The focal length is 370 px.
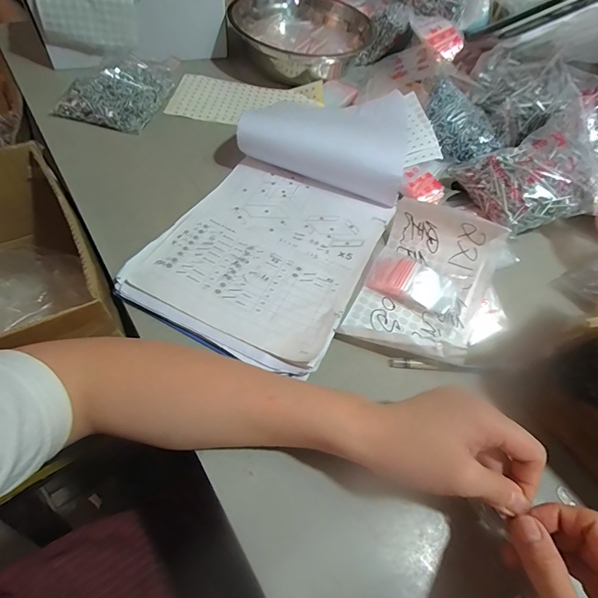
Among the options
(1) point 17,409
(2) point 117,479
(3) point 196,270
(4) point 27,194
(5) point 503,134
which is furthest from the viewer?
(2) point 117,479

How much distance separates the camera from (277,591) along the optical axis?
0.872 feet

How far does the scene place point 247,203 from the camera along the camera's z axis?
1.480 feet

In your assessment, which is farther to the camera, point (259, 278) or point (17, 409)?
point (259, 278)

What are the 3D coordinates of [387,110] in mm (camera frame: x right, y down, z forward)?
(130, -277, 538)

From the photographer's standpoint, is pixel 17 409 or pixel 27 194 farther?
pixel 27 194

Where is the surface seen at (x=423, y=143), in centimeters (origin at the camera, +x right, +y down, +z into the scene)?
(17.3, -21.5, 50.6)

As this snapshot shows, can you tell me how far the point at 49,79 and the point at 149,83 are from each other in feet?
0.419

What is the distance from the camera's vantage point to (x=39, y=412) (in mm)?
234

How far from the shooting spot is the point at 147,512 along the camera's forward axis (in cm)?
46.1

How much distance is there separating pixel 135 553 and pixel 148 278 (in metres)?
0.326

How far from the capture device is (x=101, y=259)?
42.5 cm

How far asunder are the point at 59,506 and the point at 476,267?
0.998 meters

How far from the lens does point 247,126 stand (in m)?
0.453

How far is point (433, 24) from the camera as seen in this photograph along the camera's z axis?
60.1 centimetres

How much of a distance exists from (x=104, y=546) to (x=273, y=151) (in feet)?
1.716

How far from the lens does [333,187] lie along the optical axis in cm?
48.6

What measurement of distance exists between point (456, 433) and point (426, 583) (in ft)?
0.411

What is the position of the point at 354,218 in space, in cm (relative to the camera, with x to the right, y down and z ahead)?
(6.8, -10.0, 45.4)

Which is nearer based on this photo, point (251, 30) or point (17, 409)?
point (17, 409)

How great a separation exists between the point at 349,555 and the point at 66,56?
0.734m

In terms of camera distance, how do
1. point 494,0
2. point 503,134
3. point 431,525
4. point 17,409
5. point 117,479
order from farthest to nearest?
1. point 117,479
2. point 494,0
3. point 503,134
4. point 431,525
5. point 17,409

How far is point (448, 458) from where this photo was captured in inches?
9.35
